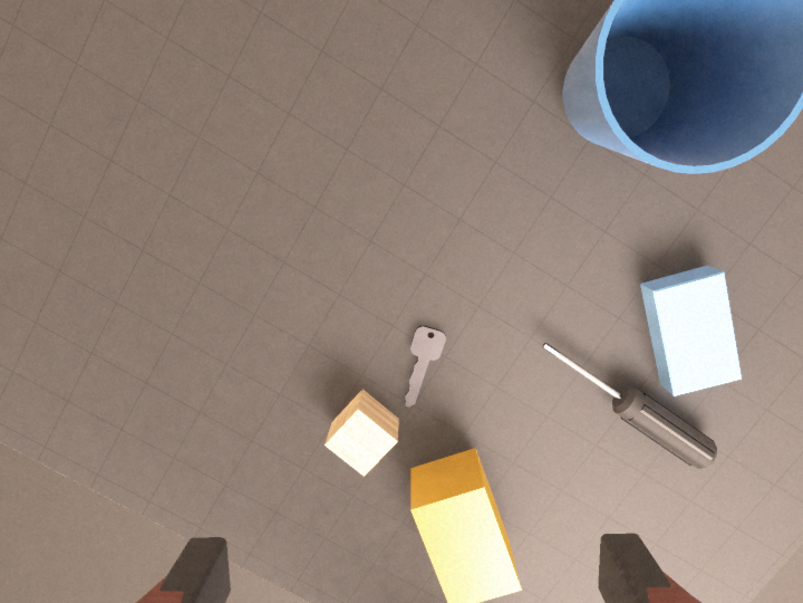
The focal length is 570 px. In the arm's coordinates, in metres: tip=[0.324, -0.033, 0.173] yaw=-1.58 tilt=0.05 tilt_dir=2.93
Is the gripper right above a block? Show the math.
Block: pixel (463, 528)
Where the gripper would land: (413, 326)
Offset right in the picture ≈ 0.027 m
Offset up in the picture ≈ -0.109 m
Picture right, in the arm's axes = (cos(yaw), sin(yaw)) = (cos(-1.58), sin(-1.58)) = (-0.009, -1.000)
Picture up, in the arm's axes = (-sin(yaw), cos(yaw)) = (1.000, -0.009)
Move = offset right * picture right + offset up * picture up = 0.027 * (-0.009, -1.000) + (-0.109) * (1.000, -0.009) = (-0.109, -0.026) m
Target = tip + move = (0.324, -0.033) + (-0.109, -0.026) = (0.215, -0.059) m
Length of the move = sqrt((-0.109)^2 + (-0.026)^2) = 0.112 m
Lined up (within 0.02 m)? 0.112 >= 0.02, so no
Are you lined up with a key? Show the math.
Key: pixel (424, 353)
Where the gripper would land: (413, 326)
Offset right in the picture ≈ 0.006 m
Offset up in the picture ≈ -0.017 m
Picture right, in the arm's axes = (cos(yaw), sin(yaw)) = (cos(-1.58), sin(-1.58)) = (-0.009, -1.000)
Picture up, in the arm's axes = (-sin(yaw), cos(yaw)) = (1.000, -0.009)
Move = offset right * picture right + offset up * picture up = 0.006 * (-0.009, -1.000) + (-0.017) * (1.000, -0.009) = (-0.017, -0.006) m
Target = tip + move = (0.324, -0.033) + (-0.017, -0.006) = (0.307, -0.039) m
Length of the move = sqrt((-0.017)^2 + (-0.006)^2) = 0.018 m
Lined up (within 0.02 m)? 0.018 < 0.02, so yes
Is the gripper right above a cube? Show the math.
Cube: pixel (363, 432)
Where the gripper would land: (413, 326)
Offset right in the picture ≈ -0.030 m
Offset up in the picture ≈ -0.055 m
Picture right, in the arm's axes = (cos(yaw), sin(yaw)) = (cos(-1.58), sin(-1.58)) = (-0.009, -1.000)
Picture up, in the arm's axes = (-sin(yaw), cos(yaw)) = (1.000, -0.009)
Move = offset right * picture right + offset up * picture up = -0.030 * (-0.009, -1.000) + (-0.055) * (1.000, -0.009) = (-0.055, 0.030) m
Target = tip + move = (0.324, -0.033) + (-0.055, 0.030) = (0.269, -0.003) m
Length of the move = sqrt((-0.055)^2 + 0.030^2) = 0.063 m
Lined up (within 0.02 m)? 0.063 >= 0.02, so no
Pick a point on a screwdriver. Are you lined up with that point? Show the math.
Screwdriver: pixel (654, 420)
Where the gripper would land: (413, 326)
Offset right in the picture ≈ 0.142 m
Offset up in the picture ≈ -0.055 m
Picture right, in the arm's axes = (cos(yaw), sin(yaw)) = (cos(-1.58), sin(-1.58)) = (-0.009, -1.000)
Picture up, in the arm's axes = (-sin(yaw), cos(yaw)) = (1.000, -0.009)
Move = offset right * picture right + offset up * picture up = 0.142 * (-0.009, -1.000) + (-0.055) * (1.000, -0.009) = (-0.056, -0.142) m
Target = tip + move = (0.324, -0.033) + (-0.056, -0.142) = (0.268, -0.175) m
Length of the move = sqrt((-0.056)^2 + (-0.142)^2) = 0.153 m
Lined up (within 0.02 m)? 0.153 >= 0.02, so no
